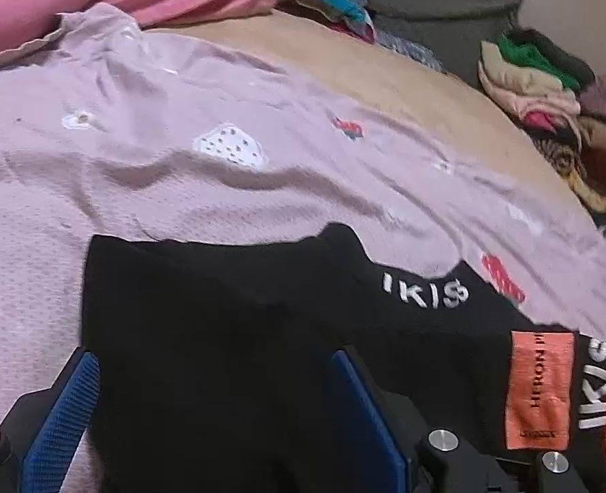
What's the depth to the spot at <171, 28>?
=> The depth of the spot at <171, 28> is 73.3 cm.
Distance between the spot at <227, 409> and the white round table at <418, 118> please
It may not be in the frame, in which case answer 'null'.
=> null
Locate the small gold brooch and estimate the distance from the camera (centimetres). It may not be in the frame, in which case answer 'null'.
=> null
